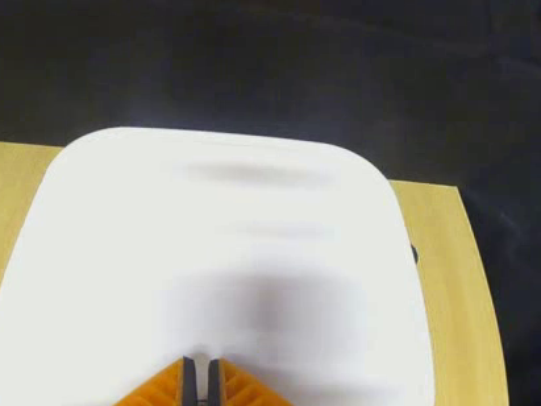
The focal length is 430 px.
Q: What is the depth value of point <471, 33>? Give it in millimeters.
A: 353 mm
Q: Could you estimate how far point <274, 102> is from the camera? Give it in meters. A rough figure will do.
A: 0.46 m
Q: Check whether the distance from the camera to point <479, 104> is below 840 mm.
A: yes
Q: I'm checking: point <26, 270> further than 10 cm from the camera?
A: yes
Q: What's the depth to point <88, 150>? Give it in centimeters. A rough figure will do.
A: 23 cm
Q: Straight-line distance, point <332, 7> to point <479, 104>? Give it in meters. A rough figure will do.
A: 0.23 m
